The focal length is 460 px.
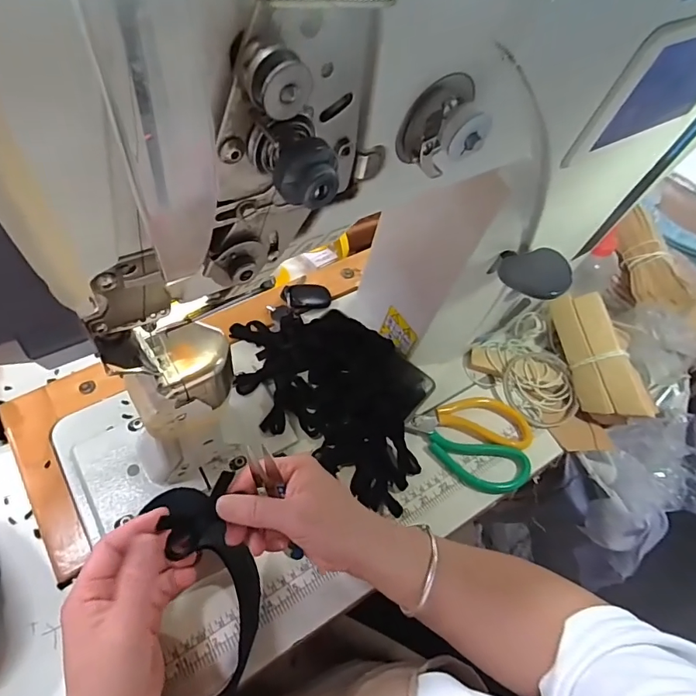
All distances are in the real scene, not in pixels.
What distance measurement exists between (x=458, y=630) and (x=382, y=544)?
96 mm

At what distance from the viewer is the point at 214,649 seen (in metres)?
0.363

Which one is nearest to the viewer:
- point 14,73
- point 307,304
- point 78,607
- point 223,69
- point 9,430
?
point 14,73

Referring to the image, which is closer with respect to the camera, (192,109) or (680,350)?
(192,109)

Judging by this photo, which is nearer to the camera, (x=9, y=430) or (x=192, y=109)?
(x=192, y=109)

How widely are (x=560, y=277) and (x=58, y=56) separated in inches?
14.30

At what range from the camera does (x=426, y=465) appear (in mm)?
485

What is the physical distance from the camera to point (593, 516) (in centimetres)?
55.1

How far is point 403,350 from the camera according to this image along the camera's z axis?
53.5cm

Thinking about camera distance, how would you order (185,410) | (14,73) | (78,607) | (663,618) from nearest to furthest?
(14,73) < (78,607) < (185,410) < (663,618)

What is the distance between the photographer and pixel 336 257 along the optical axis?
63.9 cm

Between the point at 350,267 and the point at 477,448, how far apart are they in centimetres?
27.3

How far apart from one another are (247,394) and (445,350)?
23.0 centimetres

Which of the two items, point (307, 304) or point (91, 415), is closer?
point (91, 415)

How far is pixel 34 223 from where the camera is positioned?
0.138 m

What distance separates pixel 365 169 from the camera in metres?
0.208

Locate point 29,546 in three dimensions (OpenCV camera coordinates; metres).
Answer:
(-0.286, 0.178, 0.391)

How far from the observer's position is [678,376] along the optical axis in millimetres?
574

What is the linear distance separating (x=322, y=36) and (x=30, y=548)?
45.9 centimetres

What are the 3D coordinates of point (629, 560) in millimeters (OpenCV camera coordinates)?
(329, 251, 569)

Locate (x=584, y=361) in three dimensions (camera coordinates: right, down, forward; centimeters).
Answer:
(25.4, 1.6, 52.5)

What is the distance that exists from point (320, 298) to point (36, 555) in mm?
392

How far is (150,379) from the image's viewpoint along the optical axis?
0.989 ft
